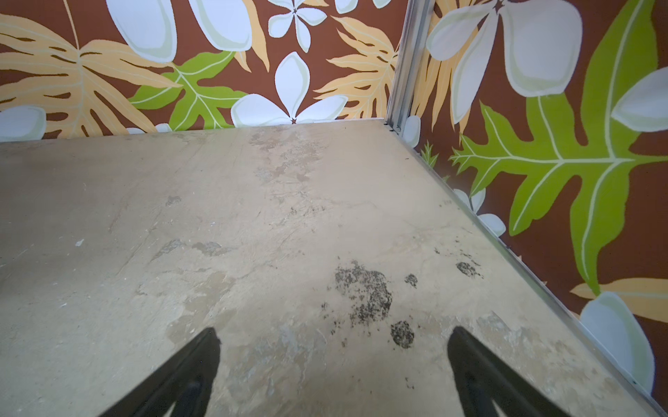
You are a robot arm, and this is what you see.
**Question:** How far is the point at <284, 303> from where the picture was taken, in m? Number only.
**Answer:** 0.194

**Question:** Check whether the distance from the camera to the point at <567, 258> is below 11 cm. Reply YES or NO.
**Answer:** NO

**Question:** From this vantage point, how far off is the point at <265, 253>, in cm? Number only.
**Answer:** 22.9

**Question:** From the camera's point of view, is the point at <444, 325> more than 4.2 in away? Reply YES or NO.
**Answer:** YES

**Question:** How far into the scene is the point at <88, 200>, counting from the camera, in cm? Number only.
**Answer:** 26.8

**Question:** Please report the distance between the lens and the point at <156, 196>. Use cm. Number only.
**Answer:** 27.8

